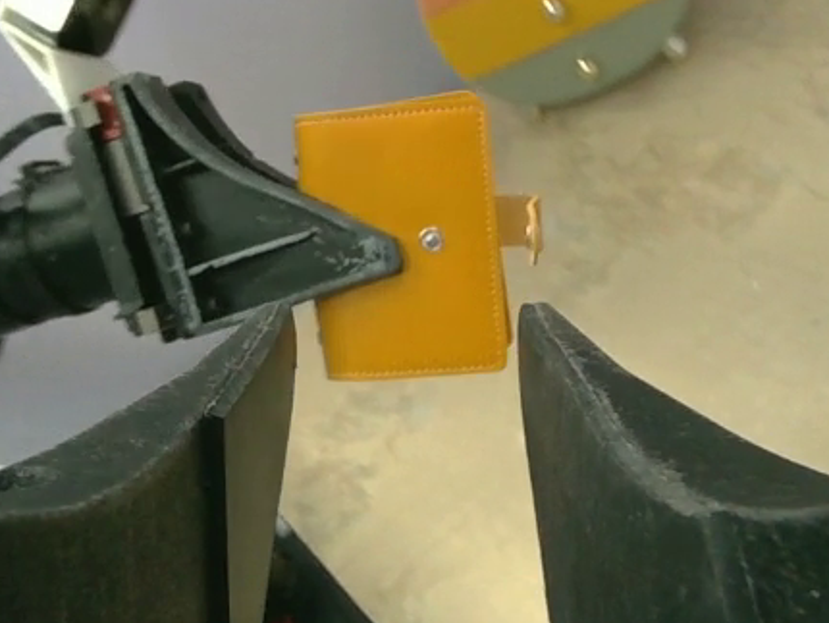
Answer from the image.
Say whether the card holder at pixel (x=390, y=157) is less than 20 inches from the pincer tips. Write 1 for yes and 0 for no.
1
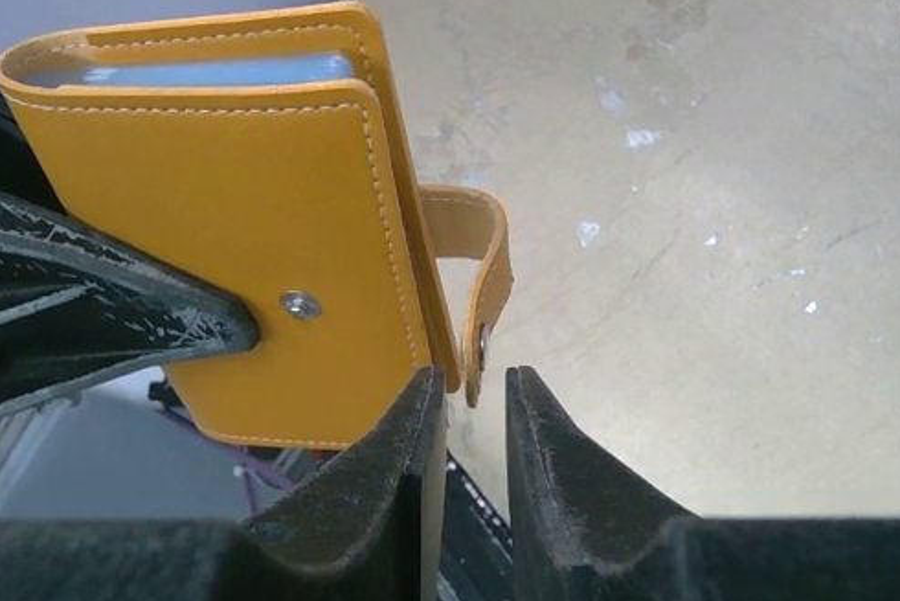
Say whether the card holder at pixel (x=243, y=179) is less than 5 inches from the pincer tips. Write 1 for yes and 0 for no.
1
